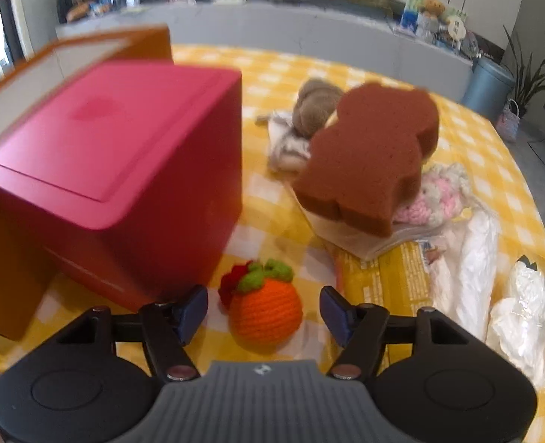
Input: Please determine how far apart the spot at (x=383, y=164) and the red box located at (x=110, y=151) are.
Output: ~5.4 inches
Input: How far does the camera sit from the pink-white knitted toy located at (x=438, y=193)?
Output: About 6.8 inches from the camera.
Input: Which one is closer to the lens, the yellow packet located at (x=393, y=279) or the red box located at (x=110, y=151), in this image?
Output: That's the red box.
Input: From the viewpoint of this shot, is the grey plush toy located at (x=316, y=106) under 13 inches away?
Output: yes
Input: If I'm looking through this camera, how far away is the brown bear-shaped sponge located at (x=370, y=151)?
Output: It's roughly 6.2 inches from the lens.
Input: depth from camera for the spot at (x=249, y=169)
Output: Depth: 9.9 inches.
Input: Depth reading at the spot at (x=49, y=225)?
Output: Its depth is about 3.5 inches.
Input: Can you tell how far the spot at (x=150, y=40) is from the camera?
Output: The spot at (x=150, y=40) sits about 7.9 inches away.
